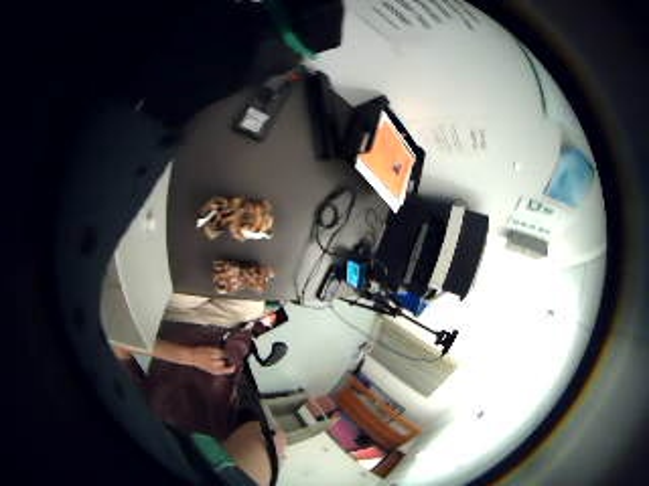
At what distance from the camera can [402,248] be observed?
950 millimetres

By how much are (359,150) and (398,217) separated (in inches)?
29.98

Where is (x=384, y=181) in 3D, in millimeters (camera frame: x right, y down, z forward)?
(190, -183, 495)

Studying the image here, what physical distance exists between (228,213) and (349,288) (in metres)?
0.589

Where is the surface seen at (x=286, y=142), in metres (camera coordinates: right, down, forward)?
(-0.116, -0.252, 0.373)

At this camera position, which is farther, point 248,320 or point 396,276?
point 396,276

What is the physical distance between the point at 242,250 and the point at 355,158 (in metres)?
0.404

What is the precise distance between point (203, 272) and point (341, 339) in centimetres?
260.4

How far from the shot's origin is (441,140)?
1.450 ft

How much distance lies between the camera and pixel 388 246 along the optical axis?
1026 millimetres

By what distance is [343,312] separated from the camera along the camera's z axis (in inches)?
83.07

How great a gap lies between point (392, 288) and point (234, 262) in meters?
0.905

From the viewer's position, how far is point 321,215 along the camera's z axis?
479mm

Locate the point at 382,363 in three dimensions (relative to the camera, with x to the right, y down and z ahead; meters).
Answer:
(1.126, 2.765, 2.511)

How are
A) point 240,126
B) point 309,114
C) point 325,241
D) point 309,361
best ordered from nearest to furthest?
point 240,126 < point 309,114 < point 325,241 < point 309,361

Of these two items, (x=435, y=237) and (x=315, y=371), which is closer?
(x=435, y=237)

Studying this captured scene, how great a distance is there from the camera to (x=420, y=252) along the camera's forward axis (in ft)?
3.059

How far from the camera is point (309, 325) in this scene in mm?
1793

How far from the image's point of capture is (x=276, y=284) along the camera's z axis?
18.30 inches

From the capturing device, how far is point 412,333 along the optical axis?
2031 mm

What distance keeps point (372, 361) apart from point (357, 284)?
136.99 inches

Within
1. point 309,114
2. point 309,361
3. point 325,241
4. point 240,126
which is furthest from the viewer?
point 309,361

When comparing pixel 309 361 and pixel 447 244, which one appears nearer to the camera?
pixel 447 244
